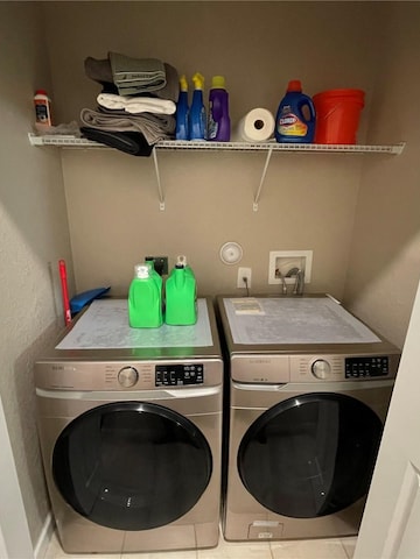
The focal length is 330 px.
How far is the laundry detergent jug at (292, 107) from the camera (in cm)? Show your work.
Edges: (297, 79), (293, 143)
Physical size ≈ 28.2 cm
Apparent size = √((297 − 293)² + (143 − 79)²) = 64 px
Distance = focal length × physical size ÷ apparent size = 330 × 28.2 ÷ 64 = 145.4 cm
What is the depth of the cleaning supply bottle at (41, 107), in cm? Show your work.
Edges: (41, 89), (43, 125)
Physical size ≈ 15.5 cm
Apparent size = √((43 − 41)² + (125 − 89)²) = 36 px
Distance = focal length × physical size ÷ apparent size = 330 × 15.5 ÷ 36 = 142.1 cm
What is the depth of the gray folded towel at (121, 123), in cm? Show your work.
Edges: (79, 121), (174, 131)
Physical size ≈ 39.4 cm
Apparent size = √((174 − 79)² + (131 − 121)²) = 96 px
Distance = focal length × physical size ÷ apparent size = 330 × 39.4 ÷ 96 = 135.4 cm
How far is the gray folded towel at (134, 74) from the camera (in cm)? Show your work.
Edges: (111, 74), (166, 74)
Physical size ≈ 22.0 cm
Apparent size = 166 − 111 = 55 px
Distance = focal length × physical size ÷ apparent size = 330 × 22.0 ÷ 55 = 132.0 cm
